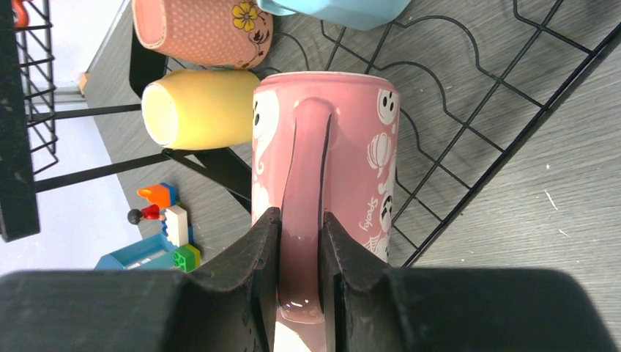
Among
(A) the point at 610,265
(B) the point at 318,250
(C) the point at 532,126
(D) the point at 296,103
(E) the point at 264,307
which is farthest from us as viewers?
(A) the point at 610,265

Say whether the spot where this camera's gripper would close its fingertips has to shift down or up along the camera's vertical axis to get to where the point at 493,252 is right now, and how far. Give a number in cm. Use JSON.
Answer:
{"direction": "down", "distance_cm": 4.3}

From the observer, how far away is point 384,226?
16.9 cm

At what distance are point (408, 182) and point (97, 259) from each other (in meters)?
0.715

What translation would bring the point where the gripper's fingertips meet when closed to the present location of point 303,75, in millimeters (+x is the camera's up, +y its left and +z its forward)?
(67, -2, 1)

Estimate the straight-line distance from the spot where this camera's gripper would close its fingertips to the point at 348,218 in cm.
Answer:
2.3

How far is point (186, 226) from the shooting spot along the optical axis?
1.771 feet

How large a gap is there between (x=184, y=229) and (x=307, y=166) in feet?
1.527

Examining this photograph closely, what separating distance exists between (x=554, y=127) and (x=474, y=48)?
79mm

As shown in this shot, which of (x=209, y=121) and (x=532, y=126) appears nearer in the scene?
(x=532, y=126)

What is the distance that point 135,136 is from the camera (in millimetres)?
591

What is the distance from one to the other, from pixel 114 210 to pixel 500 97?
2.635 feet

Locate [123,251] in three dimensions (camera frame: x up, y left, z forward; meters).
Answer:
(-0.118, 0.299, 0.514)

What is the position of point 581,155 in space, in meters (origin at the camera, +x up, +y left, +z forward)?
(0.017, -0.186, 0.212)

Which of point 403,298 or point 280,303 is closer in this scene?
point 403,298

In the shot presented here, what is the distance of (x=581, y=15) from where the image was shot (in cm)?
19.3

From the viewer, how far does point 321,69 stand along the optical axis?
0.957 ft

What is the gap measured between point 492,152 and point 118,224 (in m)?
0.785

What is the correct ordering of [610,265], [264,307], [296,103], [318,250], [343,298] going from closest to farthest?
1. [343,298]
2. [264,307]
3. [318,250]
4. [296,103]
5. [610,265]

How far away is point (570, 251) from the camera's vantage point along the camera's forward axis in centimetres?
23.0

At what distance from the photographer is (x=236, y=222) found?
1.536 feet

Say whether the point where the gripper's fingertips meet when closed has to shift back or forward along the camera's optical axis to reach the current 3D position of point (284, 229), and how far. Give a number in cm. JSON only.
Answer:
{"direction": "back", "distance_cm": 2.3}

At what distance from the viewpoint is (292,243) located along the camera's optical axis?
0.410 ft

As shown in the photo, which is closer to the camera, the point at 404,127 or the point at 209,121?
the point at 404,127

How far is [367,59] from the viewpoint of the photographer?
26.3cm

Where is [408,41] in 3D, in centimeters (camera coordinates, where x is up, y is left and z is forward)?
(10.6, -7.9, 24.2)

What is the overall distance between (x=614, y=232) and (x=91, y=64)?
82.4cm
